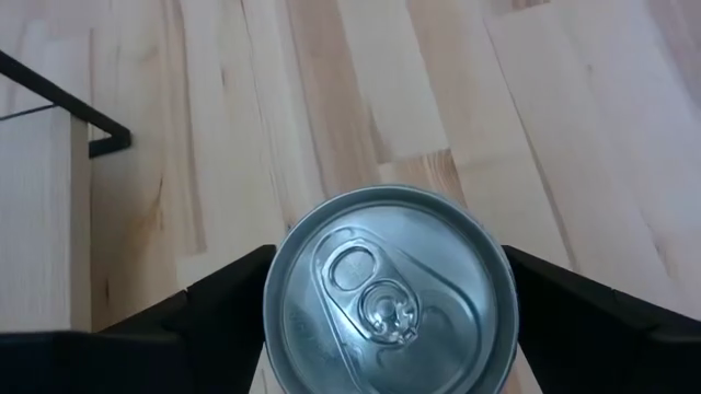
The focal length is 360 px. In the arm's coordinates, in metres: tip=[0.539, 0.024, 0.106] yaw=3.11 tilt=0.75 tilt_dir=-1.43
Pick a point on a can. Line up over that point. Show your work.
Can: pixel (390, 308)
Where the gripper would land: (386, 262)
Offset right in the image ≈ 0.003 m
Offset up in the image ≈ -0.016 m
Image right, in the arm's axes = (cos(yaw), sin(yaw)) = (cos(3.11), sin(3.11)) = (-1.000, 0.032)
Image up, in the arm's axes = (-sin(yaw), cos(yaw)) = (-0.032, -1.000)
Move = offset right × image right + offset up × image up = 0.003 × (-1.000, 0.032) + (-0.016) × (-0.032, -1.000) = (-0.002, 0.016) m
Target = tip + move = (0.539, 0.024) + (-0.002, 0.016) = (0.537, 0.040) m
Length of the move = √((-0.002)² + 0.016²) = 0.016 m
Lined up before moving (within 0.02 m)? 0.016 < 0.02, so yes
